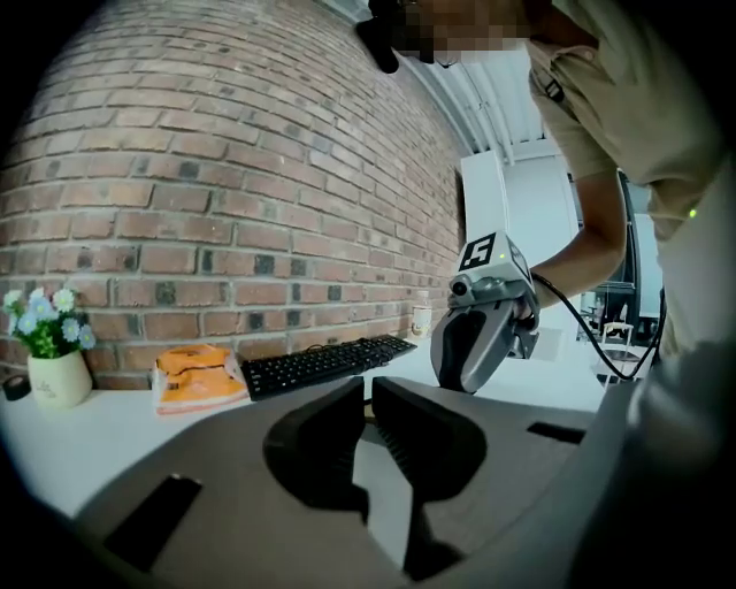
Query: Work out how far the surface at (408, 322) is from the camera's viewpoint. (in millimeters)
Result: Around 720mm
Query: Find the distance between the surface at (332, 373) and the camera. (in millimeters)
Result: Around 321mm
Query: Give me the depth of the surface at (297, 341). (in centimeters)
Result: Around 39.0cm
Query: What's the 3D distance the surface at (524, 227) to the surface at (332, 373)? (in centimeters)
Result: Around 247.8cm
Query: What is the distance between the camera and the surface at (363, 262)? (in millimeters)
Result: Around 527mm
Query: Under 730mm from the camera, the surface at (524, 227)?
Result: No
